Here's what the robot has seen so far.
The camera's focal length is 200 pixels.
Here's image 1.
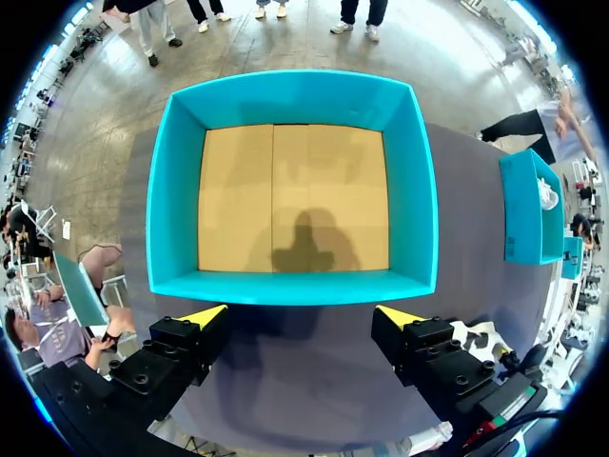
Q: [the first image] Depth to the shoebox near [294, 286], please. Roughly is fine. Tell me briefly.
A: Looks like 255 mm.
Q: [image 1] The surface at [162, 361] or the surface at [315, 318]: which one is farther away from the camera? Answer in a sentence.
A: The surface at [315, 318] is further away.
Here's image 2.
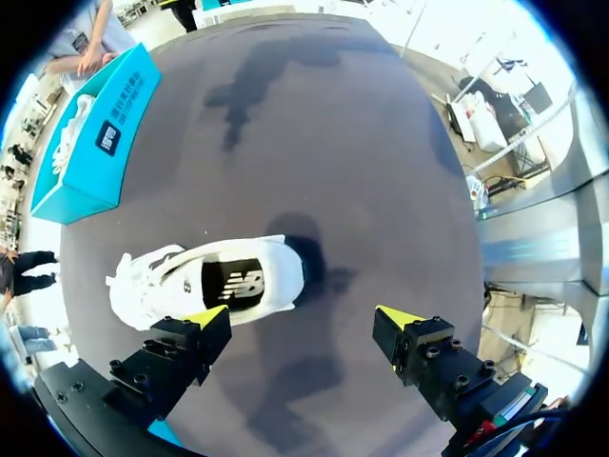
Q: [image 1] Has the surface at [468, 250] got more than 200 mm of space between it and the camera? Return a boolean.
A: true
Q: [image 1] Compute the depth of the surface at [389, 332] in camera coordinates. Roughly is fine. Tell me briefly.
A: Close to 83 mm.
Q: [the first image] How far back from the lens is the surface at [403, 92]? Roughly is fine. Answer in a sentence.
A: The camera is 221 mm from the surface at [403, 92].
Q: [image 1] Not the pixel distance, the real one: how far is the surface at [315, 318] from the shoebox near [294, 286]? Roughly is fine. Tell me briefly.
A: About 129 mm, straight-line.
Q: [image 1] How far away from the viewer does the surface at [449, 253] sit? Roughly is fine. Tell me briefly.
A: 348 mm from the camera.
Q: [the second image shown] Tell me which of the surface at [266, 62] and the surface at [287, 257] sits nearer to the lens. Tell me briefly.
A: The surface at [287, 257], I think.
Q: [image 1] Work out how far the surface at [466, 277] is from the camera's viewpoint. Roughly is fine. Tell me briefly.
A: Estimated at 348 mm.
